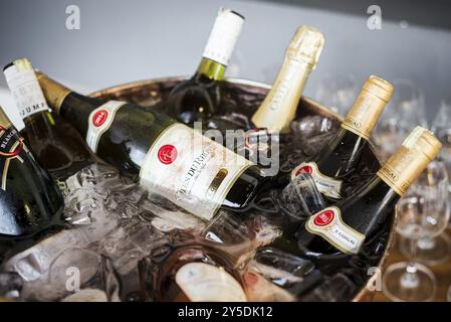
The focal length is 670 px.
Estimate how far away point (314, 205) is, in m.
0.76
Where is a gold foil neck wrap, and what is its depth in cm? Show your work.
Location: (410, 160)
Edge pixels: (389, 185), (432, 134)
Size in the image = √((432 - 389)² + (185 - 134)²) = 67 px
Physical size ≈ 7.0 cm
Distance from the camera = focal length × physical size / size in the image = 670 × 7.0 / 67 = 70.0 cm
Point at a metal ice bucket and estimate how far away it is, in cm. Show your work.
Location: (248, 105)
Edge pixels: (113, 87), (393, 225)
Size in the image = √((393 - 113)² + (225 - 87)²) = 312 px
Physical size ≈ 42.0 cm
Distance from the camera = focal length × physical size / size in the image = 670 × 42.0 / 312 = 90.2 cm
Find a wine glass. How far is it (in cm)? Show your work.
Location: (412, 270)
Edge pixels: (409, 301), (410, 195)
Size in the image = √((410 - 409)² + (301 - 195)²) = 106 px
Physical size ≈ 17.2 cm
Distance from the camera = focal length × physical size / size in the image = 670 × 17.2 / 106 = 108.7 cm
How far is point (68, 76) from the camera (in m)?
1.45
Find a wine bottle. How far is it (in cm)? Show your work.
Location: (161, 152)
Edge pixels: (38, 77), (251, 198)
Size in the image = √((251 - 38)² + (198 - 77)²) = 245 px
Physical size ≈ 28.5 cm
Distance from the camera = focal length × physical size / size in the image = 670 × 28.5 / 245 = 77.9 cm
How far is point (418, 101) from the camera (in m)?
1.22
